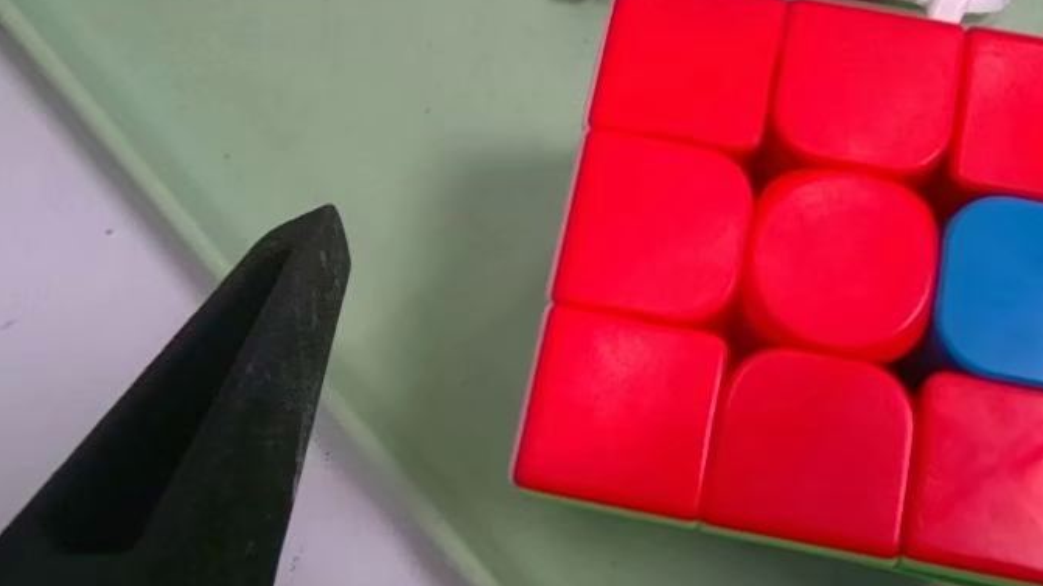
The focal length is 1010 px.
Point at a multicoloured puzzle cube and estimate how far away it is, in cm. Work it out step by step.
Pixel: (826, 366)
Opposite edges: (802, 546), (891, 13)
Size in the image = √((891 - 802)² + (546 - 13)²) = 540 px
Real size ≈ 5.4 cm
Depth = focal length × real size / size in the image = 1010 × 5.4 / 540 = 10.1 cm
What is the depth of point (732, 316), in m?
0.099
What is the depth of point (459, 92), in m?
0.164
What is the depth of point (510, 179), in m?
0.160
